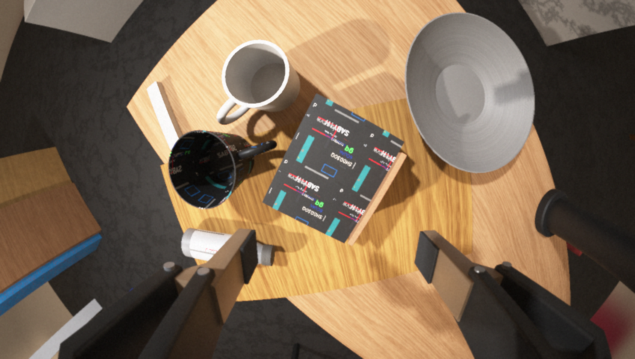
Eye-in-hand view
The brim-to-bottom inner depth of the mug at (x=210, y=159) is 8.5 centimeters.
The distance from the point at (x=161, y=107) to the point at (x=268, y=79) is 16.5 centimeters.
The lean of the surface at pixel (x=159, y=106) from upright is 89 degrees.
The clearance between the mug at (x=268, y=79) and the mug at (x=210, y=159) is 0.9 centimeters.
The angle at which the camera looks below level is 77 degrees.
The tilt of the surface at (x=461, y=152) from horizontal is 40 degrees.
